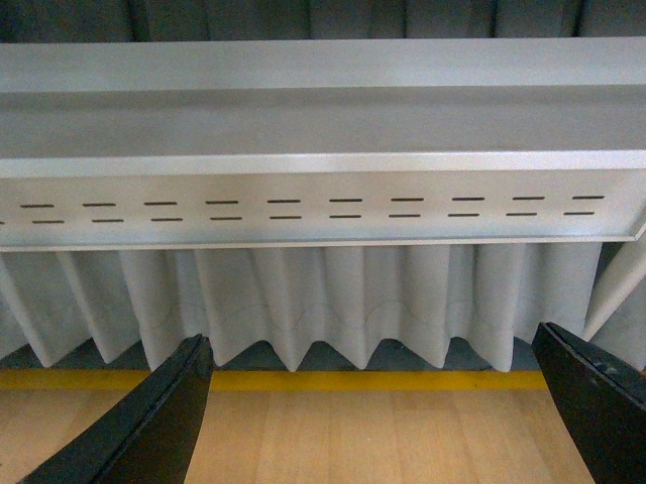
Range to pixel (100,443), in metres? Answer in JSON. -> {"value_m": 0.067}
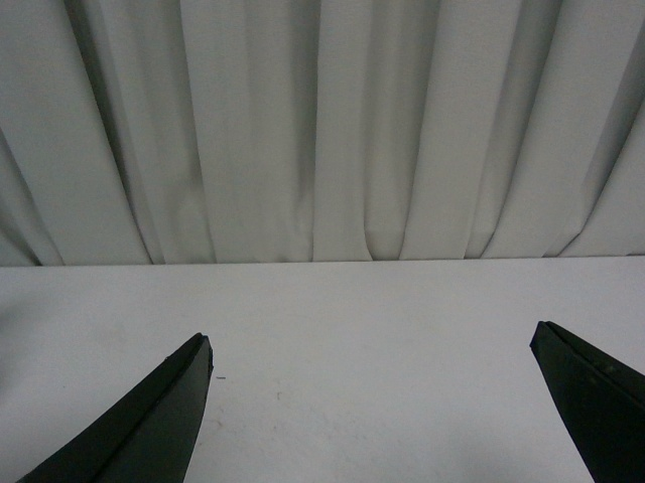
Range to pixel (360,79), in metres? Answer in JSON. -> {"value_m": 0.417}
